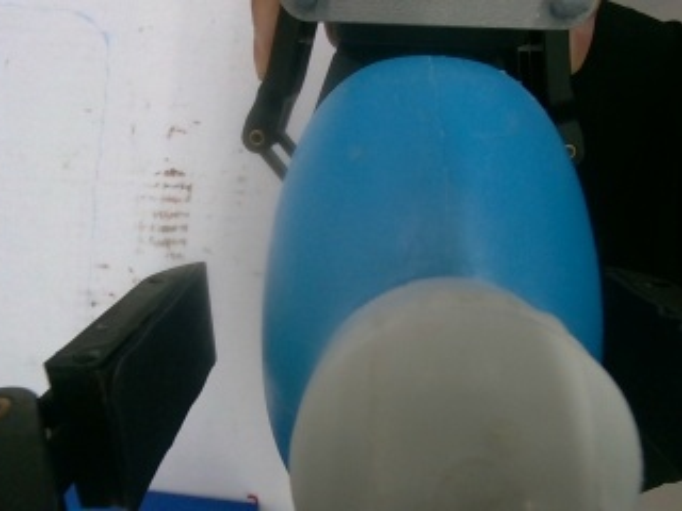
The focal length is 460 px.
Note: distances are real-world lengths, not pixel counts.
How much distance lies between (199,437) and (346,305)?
354 millimetres

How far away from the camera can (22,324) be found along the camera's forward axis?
38.4cm

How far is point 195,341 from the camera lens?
4.06 inches

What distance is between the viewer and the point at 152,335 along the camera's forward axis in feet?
0.264

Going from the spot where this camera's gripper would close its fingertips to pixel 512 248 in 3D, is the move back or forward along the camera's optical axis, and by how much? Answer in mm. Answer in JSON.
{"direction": "back", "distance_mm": 34}

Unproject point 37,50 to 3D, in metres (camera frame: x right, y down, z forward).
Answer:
(-0.243, -0.165, 0.374)

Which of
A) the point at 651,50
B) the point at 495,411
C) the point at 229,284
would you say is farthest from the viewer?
the point at 651,50

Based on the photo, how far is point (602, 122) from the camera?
41.3cm

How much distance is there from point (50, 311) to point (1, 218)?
0.086m

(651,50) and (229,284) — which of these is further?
(651,50)

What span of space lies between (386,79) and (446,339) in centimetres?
5.5

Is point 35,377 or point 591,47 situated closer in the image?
point 35,377

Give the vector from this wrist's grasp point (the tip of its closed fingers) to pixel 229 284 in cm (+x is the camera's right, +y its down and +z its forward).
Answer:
(-10.2, 1.6, 26.3)

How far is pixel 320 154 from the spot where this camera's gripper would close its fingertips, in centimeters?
3.8

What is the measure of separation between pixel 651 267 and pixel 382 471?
43.9 cm

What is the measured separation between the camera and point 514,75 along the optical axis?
13.9cm

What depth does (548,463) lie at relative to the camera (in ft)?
0.198

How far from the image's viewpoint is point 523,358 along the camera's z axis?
0.064m

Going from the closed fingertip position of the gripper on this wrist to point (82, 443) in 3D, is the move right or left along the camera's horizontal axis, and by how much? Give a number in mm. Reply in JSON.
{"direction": "left", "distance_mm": 51}

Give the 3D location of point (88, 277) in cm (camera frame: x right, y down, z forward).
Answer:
(-20.5, 1.8, 38.0)

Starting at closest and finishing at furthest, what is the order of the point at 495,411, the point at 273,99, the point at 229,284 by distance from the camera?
the point at 495,411, the point at 273,99, the point at 229,284

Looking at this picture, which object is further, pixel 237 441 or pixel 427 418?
pixel 237 441

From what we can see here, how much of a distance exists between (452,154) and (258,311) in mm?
310

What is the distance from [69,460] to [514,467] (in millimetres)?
64

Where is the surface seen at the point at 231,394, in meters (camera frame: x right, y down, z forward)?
(-0.090, 0.114, 0.381)

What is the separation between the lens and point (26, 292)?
382 mm

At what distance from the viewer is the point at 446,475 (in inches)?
2.44
